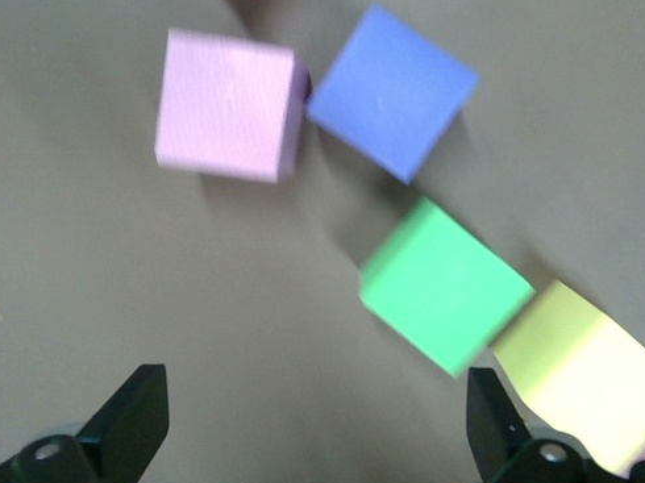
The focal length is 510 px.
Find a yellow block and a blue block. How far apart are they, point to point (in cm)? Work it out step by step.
Yellow block: pixel (574, 365), depth ~ 25.0 cm
Blue block: pixel (392, 91), depth ~ 24.0 cm
Gap in the image plane ~ 16.1 cm
Depth gap = 25.0 - 24.0 = 1.0 cm
Total distance = sqrt(gap in the image plane**2 + depth gap**2) = sqrt(16.1**2 + 1.0**2) = 16.1 cm
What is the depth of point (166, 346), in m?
0.319
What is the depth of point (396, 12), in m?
0.293
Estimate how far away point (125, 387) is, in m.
0.123
